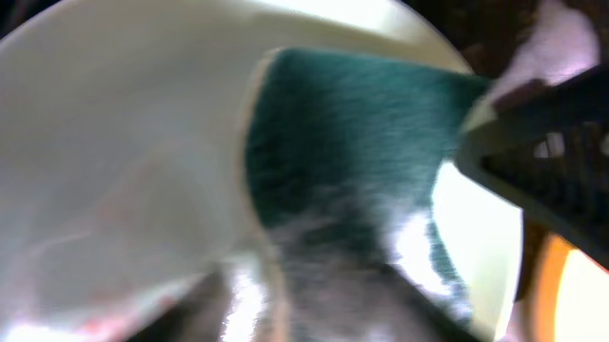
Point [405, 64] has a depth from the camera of 11 cm.
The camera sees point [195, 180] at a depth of 10 cm.
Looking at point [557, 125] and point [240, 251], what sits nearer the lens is point [557, 125].
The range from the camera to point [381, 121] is 11 cm.
